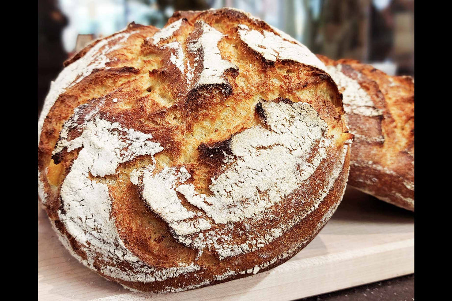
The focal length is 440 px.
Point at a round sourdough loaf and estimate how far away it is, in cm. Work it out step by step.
Pixel: (192, 150)
Edges: (40, 187), (341, 117)
Size in pixels = √((341 - 40)² + (187 - 117)²) = 309 px
Actual size ≈ 23.5 cm
Depth = focal length · actual size / size in pixels = 440 · 23.5 / 309 = 33.5 cm
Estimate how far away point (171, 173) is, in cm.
32.3
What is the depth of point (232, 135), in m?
0.330
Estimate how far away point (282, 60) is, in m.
0.361
